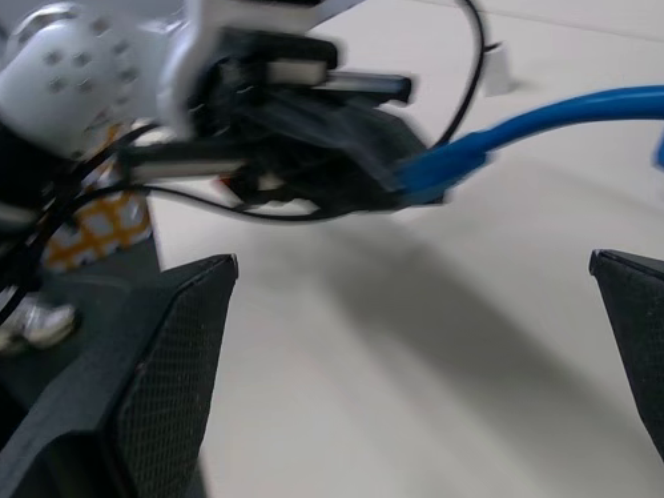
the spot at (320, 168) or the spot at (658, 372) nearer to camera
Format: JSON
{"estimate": "spot at (658, 372)"}
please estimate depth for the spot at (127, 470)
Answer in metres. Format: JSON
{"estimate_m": 0.061}
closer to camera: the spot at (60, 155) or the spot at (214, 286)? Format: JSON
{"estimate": "spot at (214, 286)"}
